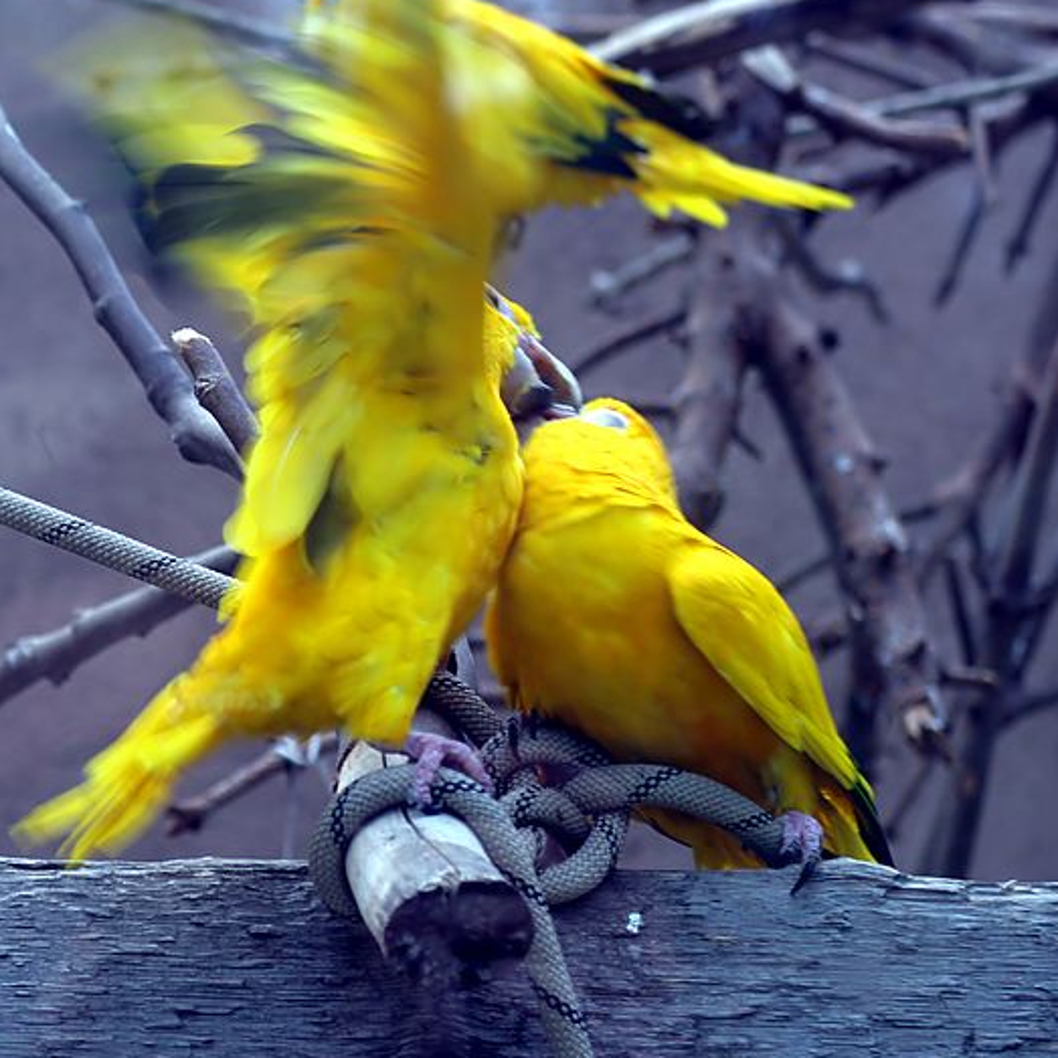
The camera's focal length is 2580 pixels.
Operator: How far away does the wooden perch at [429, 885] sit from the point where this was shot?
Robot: The depth is 76.8 centimeters.
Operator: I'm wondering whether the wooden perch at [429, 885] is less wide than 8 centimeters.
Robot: Yes
